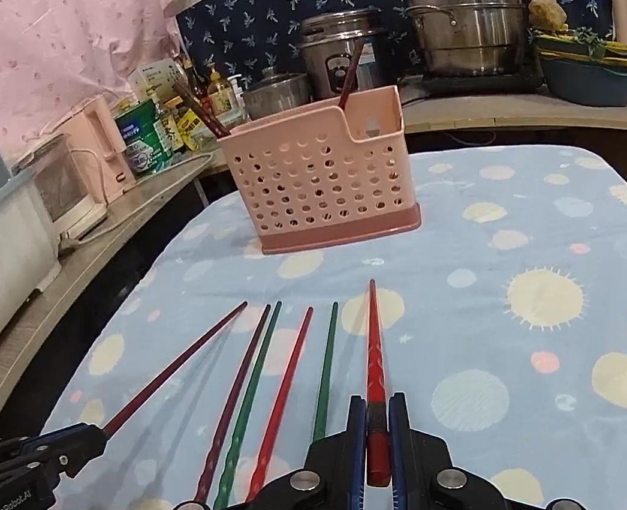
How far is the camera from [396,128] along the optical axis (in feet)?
1.24

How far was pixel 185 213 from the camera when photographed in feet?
2.55

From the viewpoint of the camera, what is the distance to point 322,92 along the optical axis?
950mm

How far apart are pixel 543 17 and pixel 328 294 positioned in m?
0.91

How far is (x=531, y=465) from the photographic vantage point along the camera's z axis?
150 mm

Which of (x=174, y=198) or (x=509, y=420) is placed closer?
(x=509, y=420)

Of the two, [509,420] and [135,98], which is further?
[135,98]

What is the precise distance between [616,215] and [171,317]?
1.648 feet

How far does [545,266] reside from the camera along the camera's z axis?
27.1cm

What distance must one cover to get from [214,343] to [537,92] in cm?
85.5

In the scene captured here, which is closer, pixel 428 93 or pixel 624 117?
pixel 624 117

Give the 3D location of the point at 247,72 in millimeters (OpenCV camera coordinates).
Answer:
(-271, -691, 1272)

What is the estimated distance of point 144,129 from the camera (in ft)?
2.89

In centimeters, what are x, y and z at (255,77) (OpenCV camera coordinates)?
(-24.1, -67.2, 128.6)

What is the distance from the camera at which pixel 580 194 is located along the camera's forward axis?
1.143 ft

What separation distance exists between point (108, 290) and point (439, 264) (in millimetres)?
639

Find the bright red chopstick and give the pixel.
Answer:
[374, 357]

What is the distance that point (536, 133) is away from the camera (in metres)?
0.60

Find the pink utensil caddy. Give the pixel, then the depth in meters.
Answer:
(317, 182), 0.379 meters
